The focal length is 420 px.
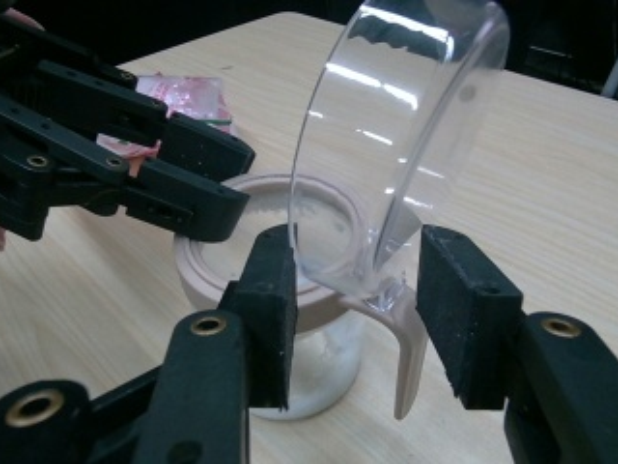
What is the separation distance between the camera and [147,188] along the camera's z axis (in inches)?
5.84

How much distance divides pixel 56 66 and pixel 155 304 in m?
0.140

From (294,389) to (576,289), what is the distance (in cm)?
18.5

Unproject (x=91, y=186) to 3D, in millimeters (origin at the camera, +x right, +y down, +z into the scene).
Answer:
(-71, -15, 139)

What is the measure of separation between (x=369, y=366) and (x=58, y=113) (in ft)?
0.612

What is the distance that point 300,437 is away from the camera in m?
0.195

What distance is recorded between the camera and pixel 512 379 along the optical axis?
0.232 ft

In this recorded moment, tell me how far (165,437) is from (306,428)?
0.168 meters

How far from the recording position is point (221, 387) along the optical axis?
55 millimetres

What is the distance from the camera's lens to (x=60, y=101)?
0.171m

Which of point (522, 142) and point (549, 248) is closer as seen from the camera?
point (549, 248)

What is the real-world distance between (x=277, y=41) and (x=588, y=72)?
1.722 metres

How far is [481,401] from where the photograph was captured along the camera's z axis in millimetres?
76

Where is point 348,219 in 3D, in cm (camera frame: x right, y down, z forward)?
(0.9, -0.3, 9.1)

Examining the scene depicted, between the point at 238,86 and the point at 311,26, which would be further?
the point at 311,26

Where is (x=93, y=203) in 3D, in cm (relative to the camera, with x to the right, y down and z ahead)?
(-7.4, -1.0, 14.6)

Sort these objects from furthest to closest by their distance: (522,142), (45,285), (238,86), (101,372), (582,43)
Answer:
1. (582,43)
2. (238,86)
3. (522,142)
4. (45,285)
5. (101,372)

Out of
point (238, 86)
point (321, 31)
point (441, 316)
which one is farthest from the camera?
point (321, 31)

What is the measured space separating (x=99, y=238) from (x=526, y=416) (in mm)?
296

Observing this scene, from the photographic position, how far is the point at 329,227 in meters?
0.092

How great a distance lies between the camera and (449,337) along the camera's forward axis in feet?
0.268

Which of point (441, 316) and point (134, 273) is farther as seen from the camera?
point (134, 273)

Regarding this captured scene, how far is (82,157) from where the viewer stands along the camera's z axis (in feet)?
0.449
